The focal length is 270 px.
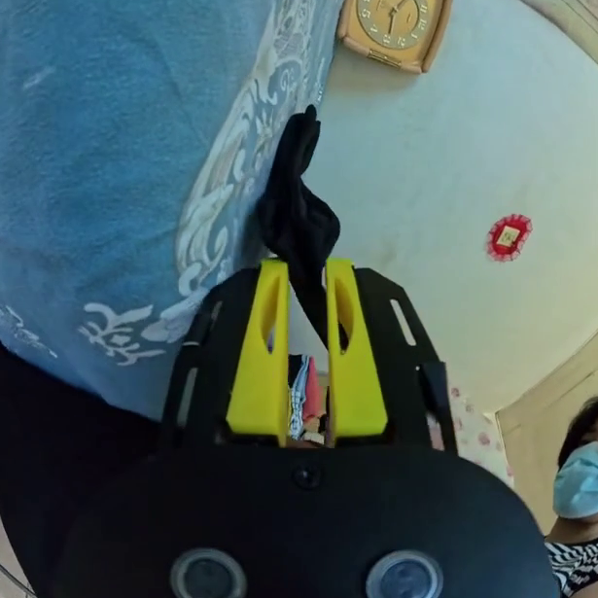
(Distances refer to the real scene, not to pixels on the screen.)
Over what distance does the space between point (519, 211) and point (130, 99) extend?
185.4 centimetres

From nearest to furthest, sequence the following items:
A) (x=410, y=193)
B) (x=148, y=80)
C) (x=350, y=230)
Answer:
(x=148, y=80) < (x=410, y=193) < (x=350, y=230)

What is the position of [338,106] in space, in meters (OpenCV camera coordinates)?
(0.177, -0.857, 1.017)

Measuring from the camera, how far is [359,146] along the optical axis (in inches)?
45.05

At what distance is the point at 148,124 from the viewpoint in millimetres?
75

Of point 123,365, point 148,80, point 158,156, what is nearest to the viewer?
point 148,80

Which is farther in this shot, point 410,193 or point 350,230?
point 350,230

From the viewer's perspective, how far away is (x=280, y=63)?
180 millimetres

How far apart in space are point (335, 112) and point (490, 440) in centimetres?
312.4

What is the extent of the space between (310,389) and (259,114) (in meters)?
1.897

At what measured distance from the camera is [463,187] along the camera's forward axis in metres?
1.208

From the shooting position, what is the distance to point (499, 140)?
3.266ft

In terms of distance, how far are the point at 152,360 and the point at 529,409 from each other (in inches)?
166.22

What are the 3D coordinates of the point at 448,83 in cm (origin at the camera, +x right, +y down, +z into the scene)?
(68.2, -95.6, 86.1)

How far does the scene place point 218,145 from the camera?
11.4 cm

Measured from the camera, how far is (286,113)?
279 millimetres

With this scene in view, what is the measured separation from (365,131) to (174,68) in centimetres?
128.5

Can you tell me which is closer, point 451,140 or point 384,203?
point 451,140

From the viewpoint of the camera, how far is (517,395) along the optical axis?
2856 mm

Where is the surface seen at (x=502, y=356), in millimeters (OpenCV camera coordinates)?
(1987, 619, 2215)

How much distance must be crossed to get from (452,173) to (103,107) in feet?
4.968

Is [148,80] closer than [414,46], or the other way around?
[148,80]

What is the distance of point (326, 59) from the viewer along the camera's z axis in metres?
0.657
